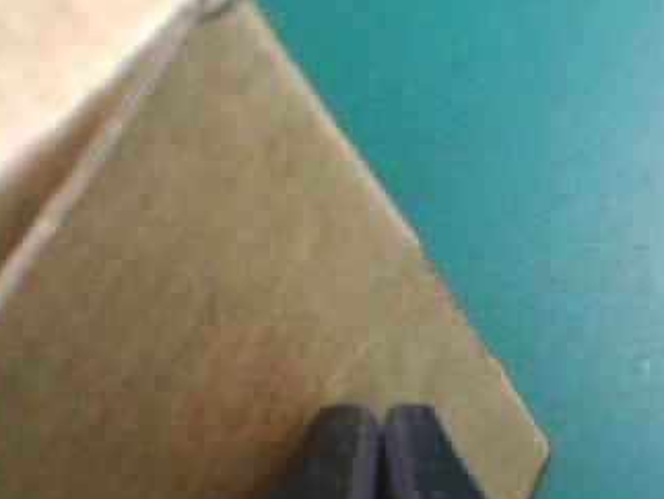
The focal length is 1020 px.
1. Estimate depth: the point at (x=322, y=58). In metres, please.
0.275 m.
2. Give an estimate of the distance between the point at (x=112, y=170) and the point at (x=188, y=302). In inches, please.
0.7 in.
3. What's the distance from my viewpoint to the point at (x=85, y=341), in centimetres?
8.4 cm.
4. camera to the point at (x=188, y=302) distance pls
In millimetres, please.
93 mm.
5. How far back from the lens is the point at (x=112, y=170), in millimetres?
79 mm.
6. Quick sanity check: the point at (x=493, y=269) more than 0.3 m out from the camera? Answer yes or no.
No.
